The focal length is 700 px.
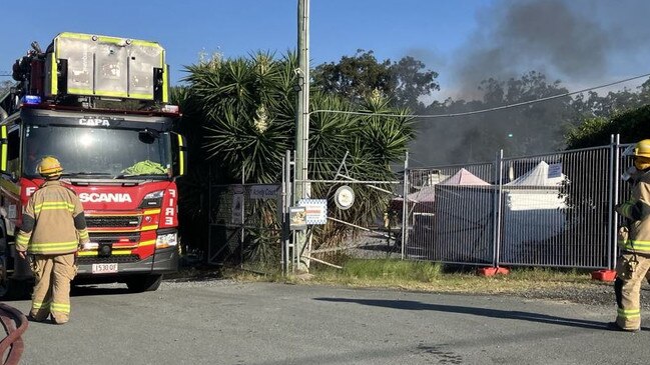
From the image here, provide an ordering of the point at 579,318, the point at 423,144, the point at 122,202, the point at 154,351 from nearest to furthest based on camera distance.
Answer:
the point at 154,351, the point at 579,318, the point at 122,202, the point at 423,144

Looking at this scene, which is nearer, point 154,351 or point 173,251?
point 154,351

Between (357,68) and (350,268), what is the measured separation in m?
34.5

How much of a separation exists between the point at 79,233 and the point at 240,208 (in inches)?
252

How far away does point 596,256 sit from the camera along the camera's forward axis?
11.2m

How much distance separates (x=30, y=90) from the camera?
1116cm

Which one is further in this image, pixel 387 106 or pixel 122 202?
pixel 387 106

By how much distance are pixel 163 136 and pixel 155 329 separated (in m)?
3.99

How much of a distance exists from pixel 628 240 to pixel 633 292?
1.68ft

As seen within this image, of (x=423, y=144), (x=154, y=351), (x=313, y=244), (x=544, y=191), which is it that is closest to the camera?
(x=154, y=351)

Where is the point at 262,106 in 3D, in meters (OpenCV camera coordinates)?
(-1.34, -1.64, 15.09)

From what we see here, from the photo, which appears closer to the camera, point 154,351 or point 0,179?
point 154,351

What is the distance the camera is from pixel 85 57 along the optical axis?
34.4 ft

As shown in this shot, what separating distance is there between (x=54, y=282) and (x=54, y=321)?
1.45ft

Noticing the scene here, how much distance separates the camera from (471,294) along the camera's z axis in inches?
403

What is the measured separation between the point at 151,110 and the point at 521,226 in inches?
260

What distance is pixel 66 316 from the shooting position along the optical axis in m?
7.99

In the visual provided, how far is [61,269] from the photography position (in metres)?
8.02

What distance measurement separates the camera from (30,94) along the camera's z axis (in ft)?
36.2

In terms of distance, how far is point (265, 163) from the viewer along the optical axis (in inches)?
587

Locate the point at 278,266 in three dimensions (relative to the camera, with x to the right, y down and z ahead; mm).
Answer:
(-883, 1612, 13445)

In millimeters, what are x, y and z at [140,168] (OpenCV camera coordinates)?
(-2767, -210, 10531)

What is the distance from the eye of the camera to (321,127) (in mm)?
15070
